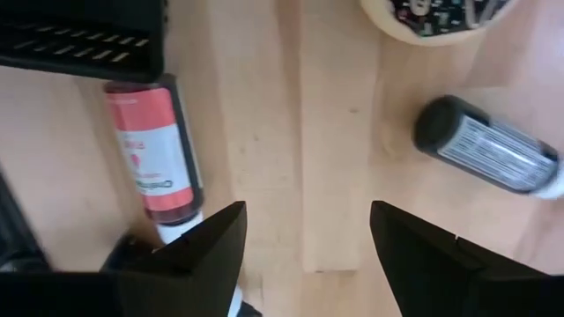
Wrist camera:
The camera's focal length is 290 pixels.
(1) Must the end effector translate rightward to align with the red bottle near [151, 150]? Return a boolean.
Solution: False
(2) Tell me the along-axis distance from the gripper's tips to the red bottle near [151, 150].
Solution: 3.8 cm
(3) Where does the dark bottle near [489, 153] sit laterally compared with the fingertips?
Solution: Right 9.8 cm
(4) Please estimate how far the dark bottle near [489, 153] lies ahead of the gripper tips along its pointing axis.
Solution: 4.6 cm
